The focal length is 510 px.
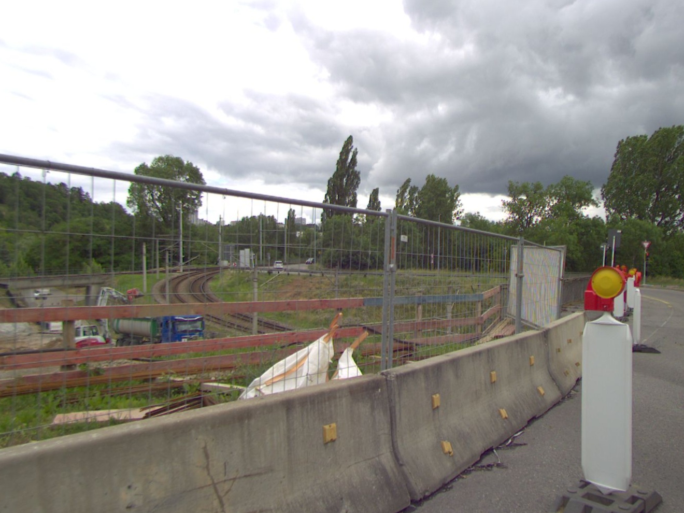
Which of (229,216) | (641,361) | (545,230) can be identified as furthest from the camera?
(545,230)

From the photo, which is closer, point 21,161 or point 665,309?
point 21,161

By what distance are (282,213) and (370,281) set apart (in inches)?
2040

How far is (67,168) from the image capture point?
99.2 inches

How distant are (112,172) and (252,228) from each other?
3.08ft

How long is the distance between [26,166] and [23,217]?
22 centimetres

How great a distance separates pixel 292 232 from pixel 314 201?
0.29 metres

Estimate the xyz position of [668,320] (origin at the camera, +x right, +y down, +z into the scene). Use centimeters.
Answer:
(1016, 192, 1553)

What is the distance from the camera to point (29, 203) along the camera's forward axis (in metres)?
2.39

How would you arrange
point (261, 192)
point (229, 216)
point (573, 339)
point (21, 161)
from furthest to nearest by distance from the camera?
point (573, 339), point (261, 192), point (229, 216), point (21, 161)

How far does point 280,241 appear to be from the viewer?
3.45 m

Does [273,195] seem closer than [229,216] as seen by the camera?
No

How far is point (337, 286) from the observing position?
4750cm

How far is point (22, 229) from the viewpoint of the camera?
7.83 ft

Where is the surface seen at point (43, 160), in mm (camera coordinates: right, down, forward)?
(-1388, -426, 2470)

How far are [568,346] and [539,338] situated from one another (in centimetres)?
169

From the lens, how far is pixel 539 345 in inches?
233

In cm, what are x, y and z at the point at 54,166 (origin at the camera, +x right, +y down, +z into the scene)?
(-135, -41, 248)

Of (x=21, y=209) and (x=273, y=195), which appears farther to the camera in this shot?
(x=273, y=195)

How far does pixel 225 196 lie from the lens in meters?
3.25

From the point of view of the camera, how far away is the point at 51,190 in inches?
98.4

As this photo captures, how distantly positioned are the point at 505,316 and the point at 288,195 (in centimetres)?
1122

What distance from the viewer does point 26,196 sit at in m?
2.41
